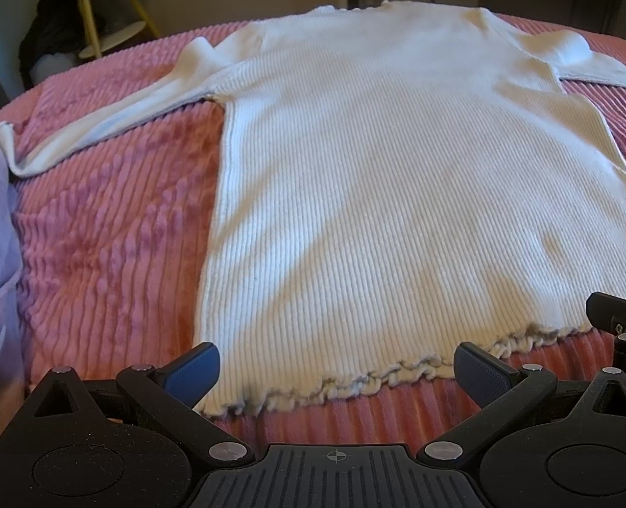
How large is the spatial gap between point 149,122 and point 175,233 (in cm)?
20.9

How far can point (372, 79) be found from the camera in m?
0.40

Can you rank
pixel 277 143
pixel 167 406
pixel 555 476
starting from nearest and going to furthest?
pixel 555 476 → pixel 167 406 → pixel 277 143

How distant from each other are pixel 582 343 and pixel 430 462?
240mm

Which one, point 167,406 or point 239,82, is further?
point 239,82

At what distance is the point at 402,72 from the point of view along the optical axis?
0.40 m

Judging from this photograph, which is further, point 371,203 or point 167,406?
point 371,203

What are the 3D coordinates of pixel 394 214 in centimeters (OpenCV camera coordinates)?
(6.6, -3.3, 29.5)

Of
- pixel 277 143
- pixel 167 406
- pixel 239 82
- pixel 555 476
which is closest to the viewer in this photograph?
pixel 555 476

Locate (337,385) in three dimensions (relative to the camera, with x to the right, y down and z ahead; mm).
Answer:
(15, 86, 229)

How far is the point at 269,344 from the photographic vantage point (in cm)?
24.7

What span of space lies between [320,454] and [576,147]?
399mm

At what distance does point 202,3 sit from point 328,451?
206.7 cm

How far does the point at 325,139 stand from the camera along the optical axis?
0.35 metres

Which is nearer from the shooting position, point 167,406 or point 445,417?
point 167,406

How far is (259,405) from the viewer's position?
226 millimetres

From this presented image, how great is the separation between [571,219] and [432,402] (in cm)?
20.5

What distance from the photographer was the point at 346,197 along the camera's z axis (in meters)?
0.31

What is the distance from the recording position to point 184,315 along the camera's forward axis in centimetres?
27.7

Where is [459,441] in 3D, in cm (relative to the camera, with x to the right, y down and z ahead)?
(2.8, 3.7, 6.2)

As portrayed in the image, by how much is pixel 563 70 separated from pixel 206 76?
50.9 cm

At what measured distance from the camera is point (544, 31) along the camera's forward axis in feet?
1.44

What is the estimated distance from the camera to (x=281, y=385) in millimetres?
231
